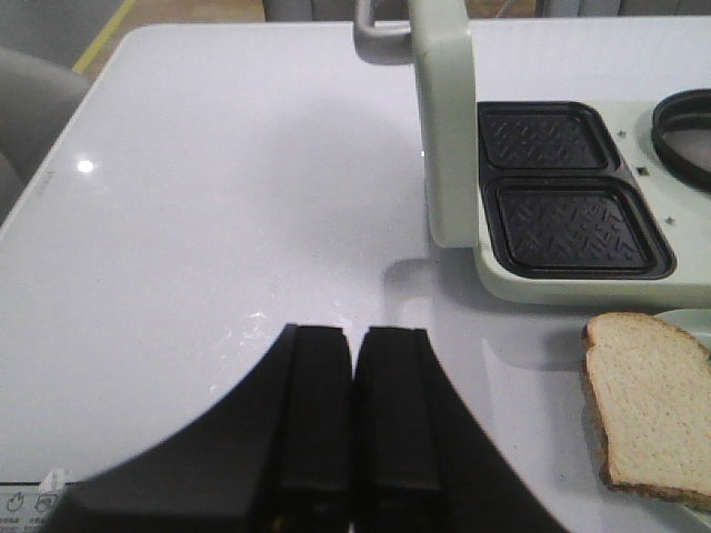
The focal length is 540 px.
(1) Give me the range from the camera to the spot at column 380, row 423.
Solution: Around 3.3 inches
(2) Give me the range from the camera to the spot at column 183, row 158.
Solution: Around 24.2 inches
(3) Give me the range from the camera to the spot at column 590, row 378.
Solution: Around 14.6 inches
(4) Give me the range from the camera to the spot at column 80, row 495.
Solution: Around 2.4 inches
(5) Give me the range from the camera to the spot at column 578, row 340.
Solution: Around 17.4 inches
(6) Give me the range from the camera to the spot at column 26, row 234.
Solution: Around 21.0 inches
